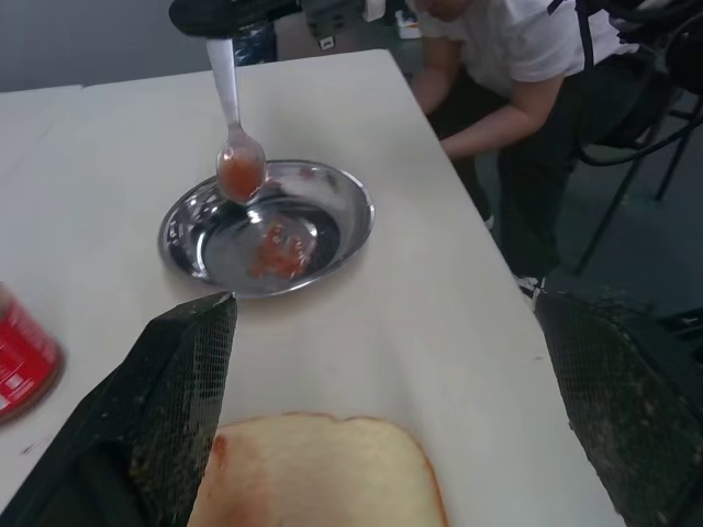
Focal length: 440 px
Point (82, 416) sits 59 mm from the camera.
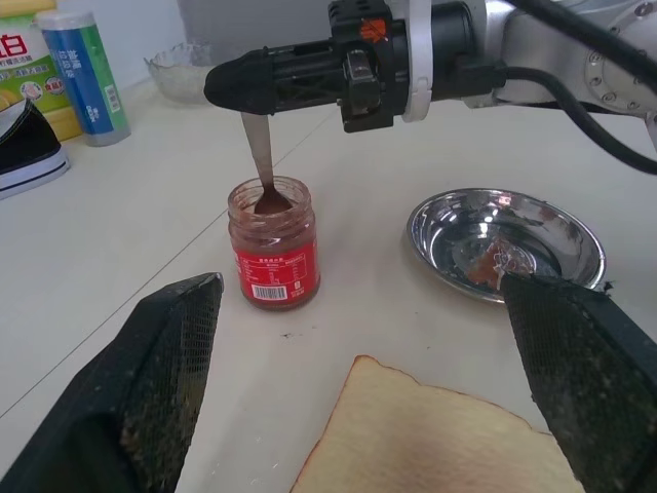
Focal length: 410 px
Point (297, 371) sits 244 mm from the camera.
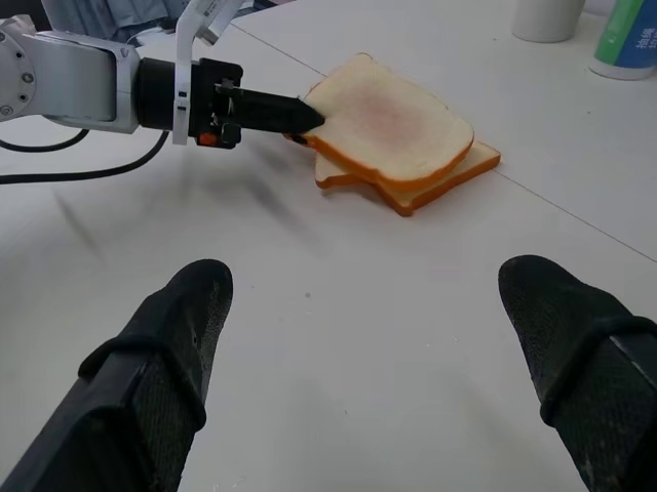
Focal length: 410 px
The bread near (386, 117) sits 339 mm from the camera.
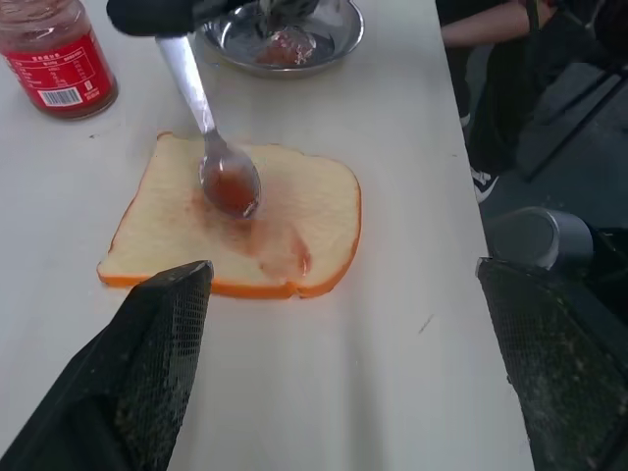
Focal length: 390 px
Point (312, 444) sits 169 mm from the camera.
